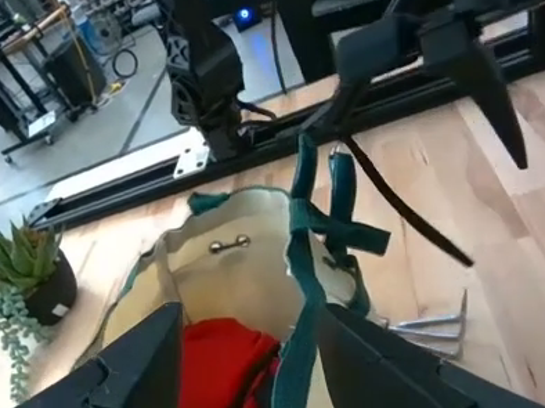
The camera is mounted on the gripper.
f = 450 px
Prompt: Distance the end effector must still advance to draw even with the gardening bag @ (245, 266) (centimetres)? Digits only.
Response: 18.3

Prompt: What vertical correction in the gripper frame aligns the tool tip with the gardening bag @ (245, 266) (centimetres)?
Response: down by 6.2

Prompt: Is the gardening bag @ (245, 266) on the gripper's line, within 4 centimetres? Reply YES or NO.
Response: NO

